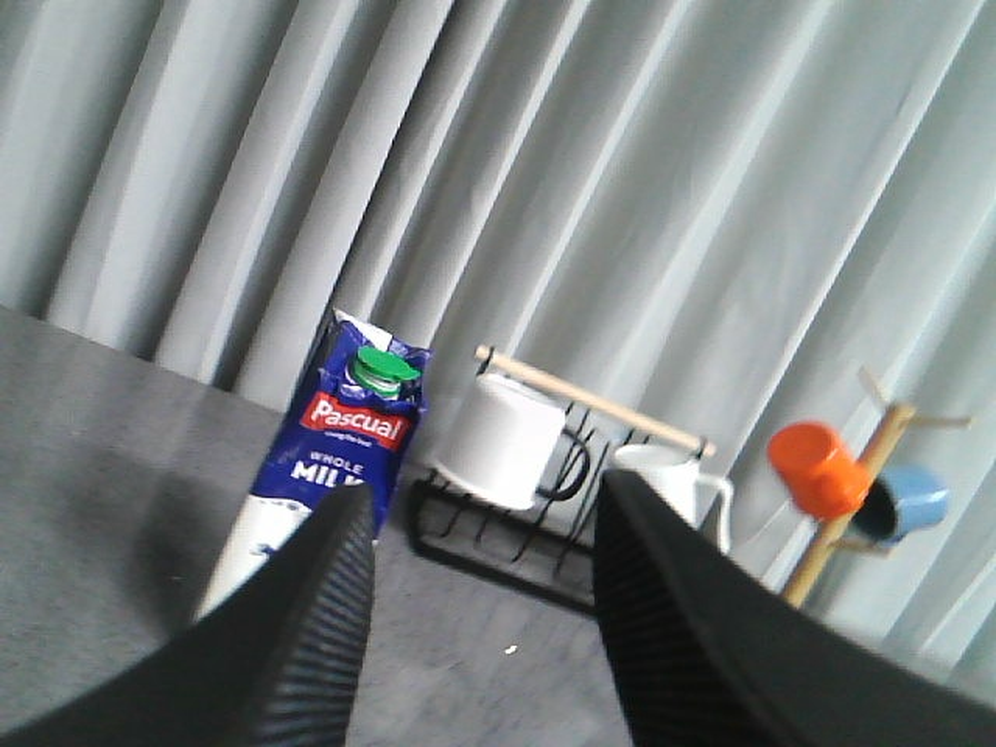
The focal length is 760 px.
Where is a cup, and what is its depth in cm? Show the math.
Position in the image: (828, 483)
Opposite edges: (790, 492), (845, 448)
Span in pixels = √((845 - 790)² + (492 - 448)²) = 70 px
True span ≈ 6.7 cm
Depth = focal length · true span / span in pixels = 760 · 6.7 / 70 = 72.7 cm
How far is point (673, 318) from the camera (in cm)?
88.7
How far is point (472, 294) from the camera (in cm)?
83.8
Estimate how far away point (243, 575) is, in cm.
40.3
